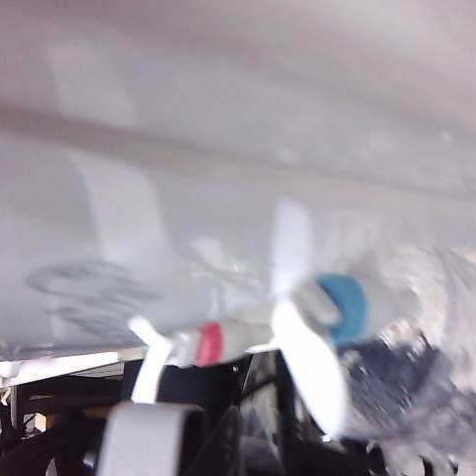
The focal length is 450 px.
Input: Going 3 inches along the direction the fingers point: short of the red-banded tap at (208, 342) still? Reply YES or NO.
Output: YES
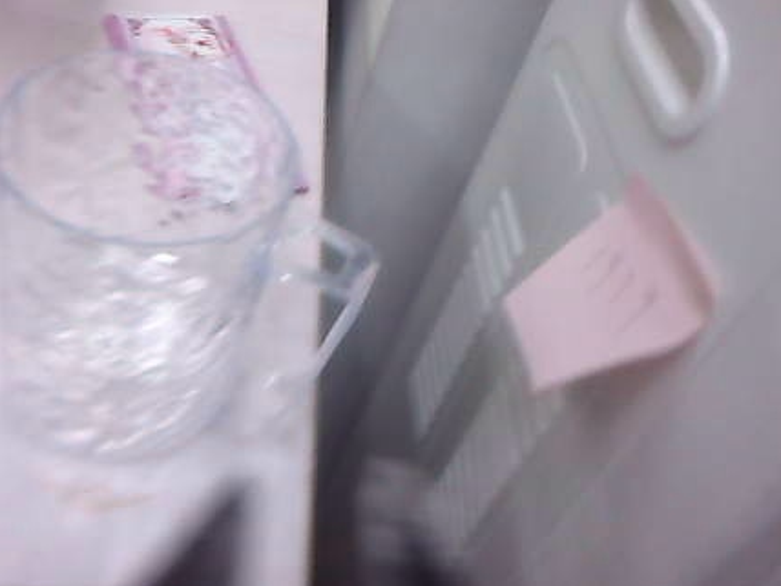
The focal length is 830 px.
Input: Going 6.8 inches along the direction the fingers point: short of the plastic mug at (141, 254) still? Reply YES or NO.
Output: NO
